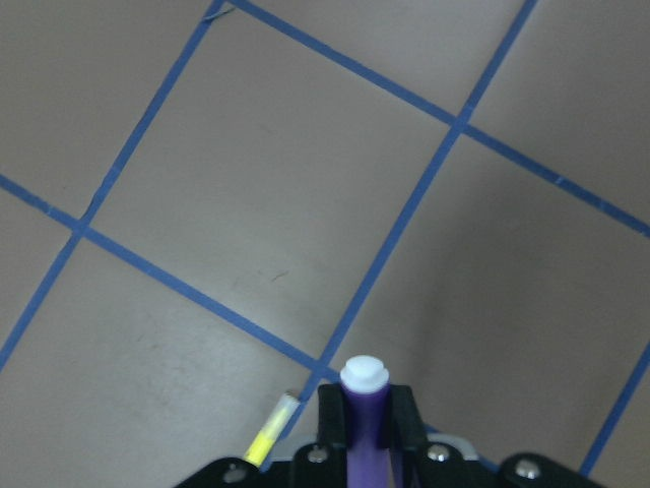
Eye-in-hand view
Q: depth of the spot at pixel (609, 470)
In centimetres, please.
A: 39.7cm
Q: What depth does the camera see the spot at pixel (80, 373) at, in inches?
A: 15.8in
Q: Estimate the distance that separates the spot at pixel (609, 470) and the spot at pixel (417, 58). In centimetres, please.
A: 39.0cm
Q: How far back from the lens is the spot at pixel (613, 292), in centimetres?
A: 40.5cm
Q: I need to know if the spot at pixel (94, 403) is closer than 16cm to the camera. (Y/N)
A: N
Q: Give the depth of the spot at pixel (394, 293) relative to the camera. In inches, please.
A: 16.0in
